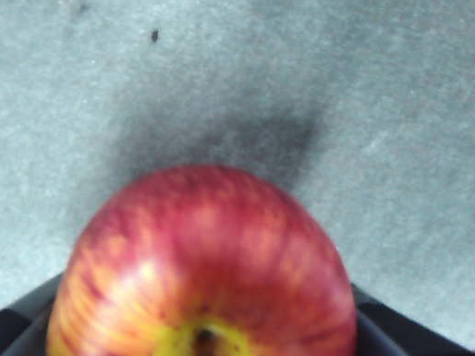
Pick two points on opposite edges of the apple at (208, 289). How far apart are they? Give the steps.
Real size ≈ 6.1 cm
Opposite edges: (58, 289), (350, 289)
Apparent size = 350 − 58 = 292 px
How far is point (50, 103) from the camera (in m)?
0.144
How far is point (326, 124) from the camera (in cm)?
14.3
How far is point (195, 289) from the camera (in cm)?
7.7
